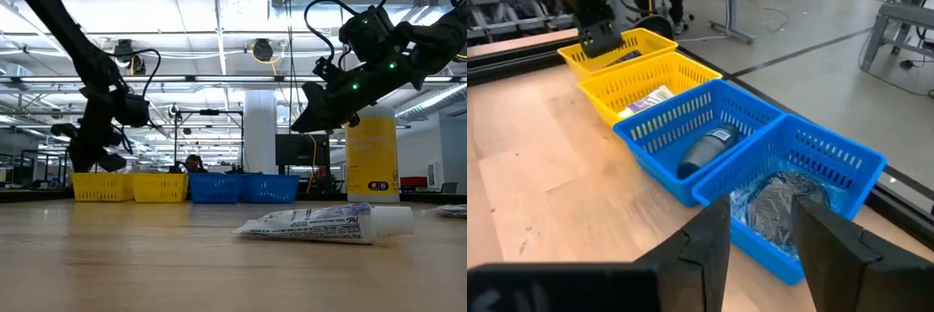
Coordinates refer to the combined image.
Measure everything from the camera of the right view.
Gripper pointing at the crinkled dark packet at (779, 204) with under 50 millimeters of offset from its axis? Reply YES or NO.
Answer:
NO
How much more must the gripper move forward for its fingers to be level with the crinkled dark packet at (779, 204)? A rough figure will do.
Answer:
0.15 meters
